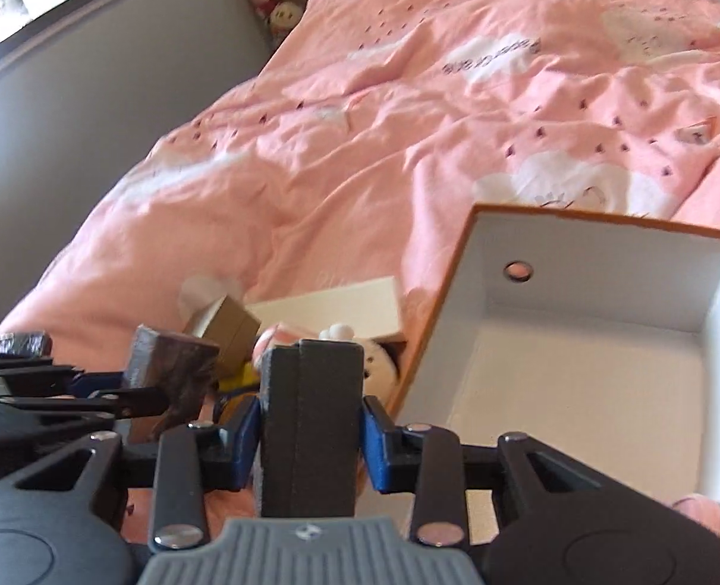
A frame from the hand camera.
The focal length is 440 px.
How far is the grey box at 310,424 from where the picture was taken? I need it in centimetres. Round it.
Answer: 12 cm
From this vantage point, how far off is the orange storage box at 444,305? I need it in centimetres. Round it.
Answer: 29 cm
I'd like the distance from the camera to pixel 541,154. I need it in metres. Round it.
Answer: 0.45 m
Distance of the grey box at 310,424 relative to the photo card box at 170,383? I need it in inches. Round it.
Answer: 6 in
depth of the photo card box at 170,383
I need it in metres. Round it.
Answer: 0.24 m
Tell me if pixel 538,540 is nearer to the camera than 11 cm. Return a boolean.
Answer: True
